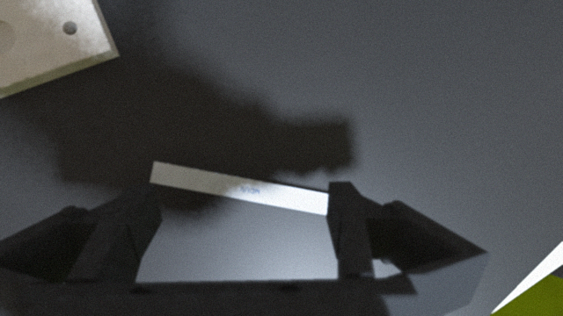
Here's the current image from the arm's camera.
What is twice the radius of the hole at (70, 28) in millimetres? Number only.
7
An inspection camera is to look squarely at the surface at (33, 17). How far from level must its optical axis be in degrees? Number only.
90
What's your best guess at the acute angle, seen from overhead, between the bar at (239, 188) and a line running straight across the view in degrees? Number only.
11
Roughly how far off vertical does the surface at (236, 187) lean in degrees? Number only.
90
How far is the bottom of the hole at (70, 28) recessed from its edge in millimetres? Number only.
8
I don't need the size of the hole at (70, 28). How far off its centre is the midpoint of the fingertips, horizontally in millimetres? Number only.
116
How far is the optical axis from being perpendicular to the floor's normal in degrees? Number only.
85
